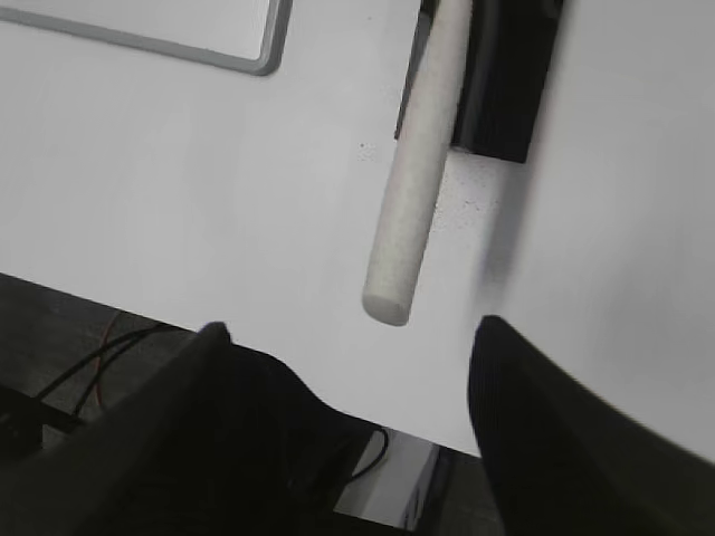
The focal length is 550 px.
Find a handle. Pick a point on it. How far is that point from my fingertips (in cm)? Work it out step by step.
Where the fingertips would meet: pixel (354, 362), depth: about 12.1 cm
Handle: pixel (430, 114), depth: about 18.9 cm
Forward = object depth - fingertip depth = 18.9 - 12.1 = 6.8 cm
Right of the fingertips: about 2.6 cm
Down from the fingertips: about -7.1 cm
Straight-line distance = sqrt(forward^2 + right^2 + down^2) = sqrt(6.8^2 + 2.6^2 + (-7.1)^2) = 10.2 cm
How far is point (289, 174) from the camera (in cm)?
36.0
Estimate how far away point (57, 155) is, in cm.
40.2
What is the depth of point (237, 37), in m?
0.352
